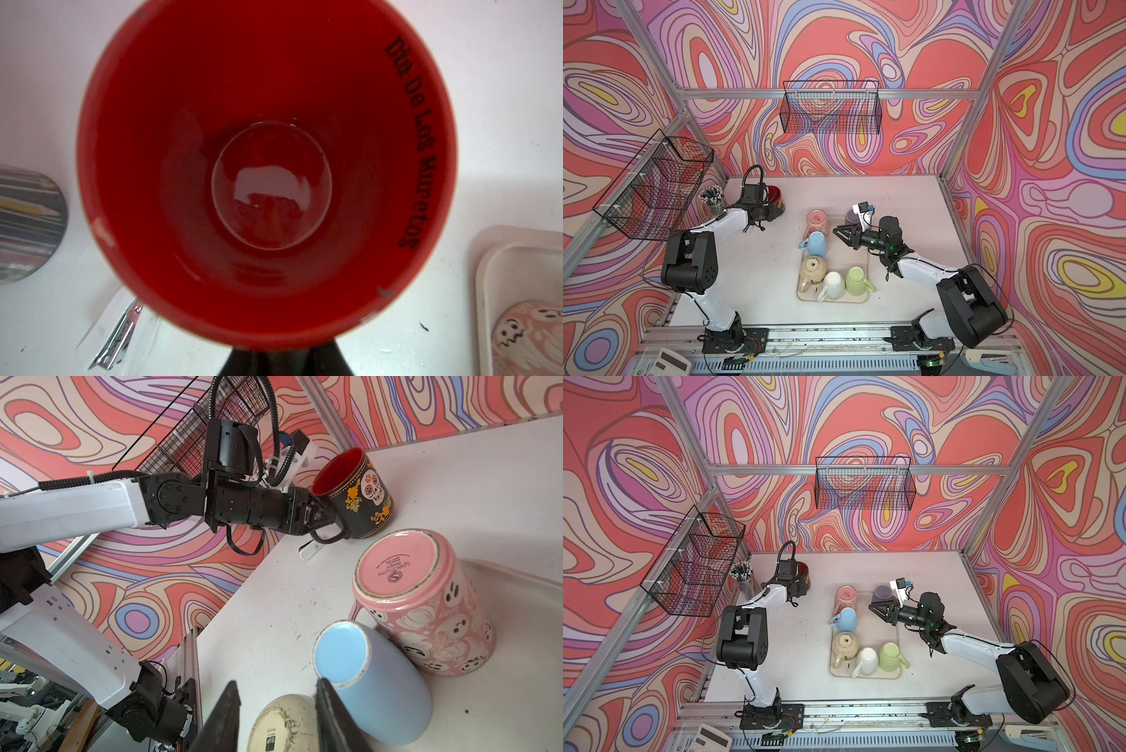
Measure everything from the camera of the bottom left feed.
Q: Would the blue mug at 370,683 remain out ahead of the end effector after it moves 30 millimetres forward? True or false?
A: true
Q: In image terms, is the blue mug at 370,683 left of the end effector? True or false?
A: false
